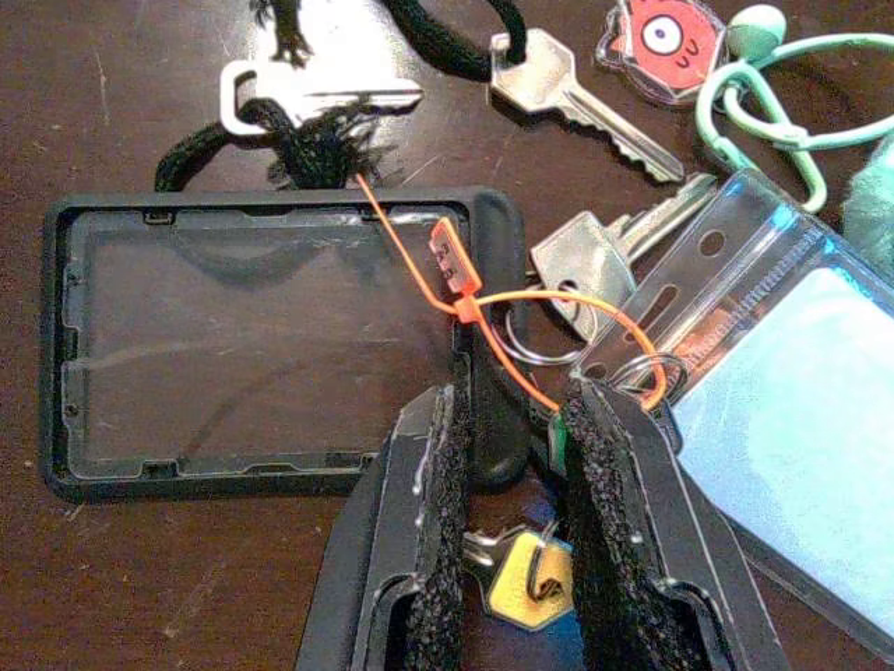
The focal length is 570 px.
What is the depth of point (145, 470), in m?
0.12
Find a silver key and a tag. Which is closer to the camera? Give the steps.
Silver key: at (538, 84), depth ≈ 14.7 cm
Tag: at (510, 604), depth ≈ 11.4 cm
Comparison: 11.4 < 14.7
Answer: tag
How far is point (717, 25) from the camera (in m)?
0.15
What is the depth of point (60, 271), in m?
0.13
